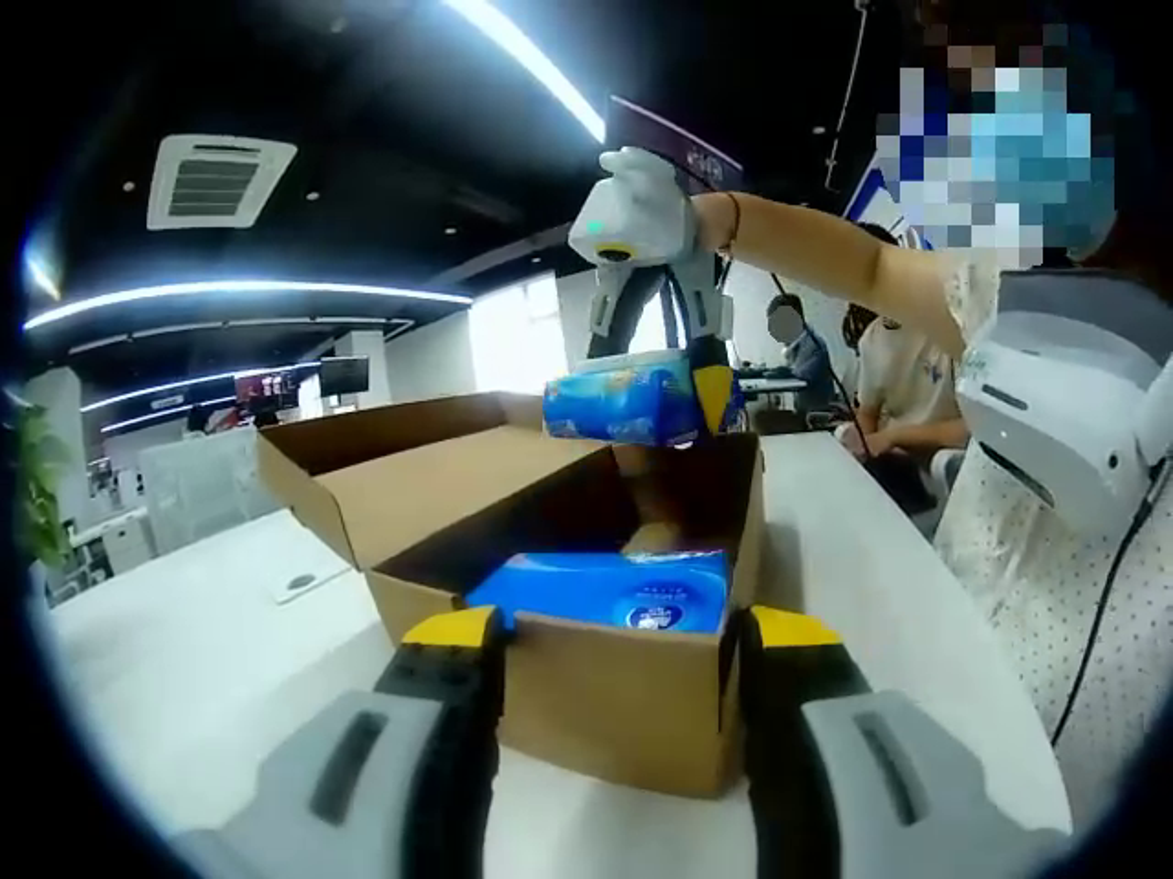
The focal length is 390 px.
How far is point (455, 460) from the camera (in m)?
0.30
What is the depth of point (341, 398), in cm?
303.5
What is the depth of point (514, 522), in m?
0.24
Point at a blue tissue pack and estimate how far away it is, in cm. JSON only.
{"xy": [636, 398], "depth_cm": 23.1}
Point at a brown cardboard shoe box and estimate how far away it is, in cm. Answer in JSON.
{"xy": [433, 489], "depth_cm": 23.3}
